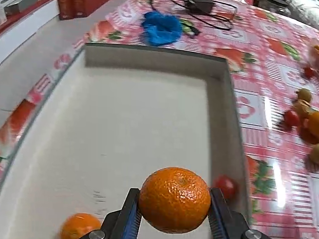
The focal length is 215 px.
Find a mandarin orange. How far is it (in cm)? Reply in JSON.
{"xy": [175, 199], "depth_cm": 9.7}
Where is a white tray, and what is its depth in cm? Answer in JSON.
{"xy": [215, 98], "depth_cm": 27.2}
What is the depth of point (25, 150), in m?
0.170
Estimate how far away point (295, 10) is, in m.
1.652
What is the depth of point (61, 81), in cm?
22.7
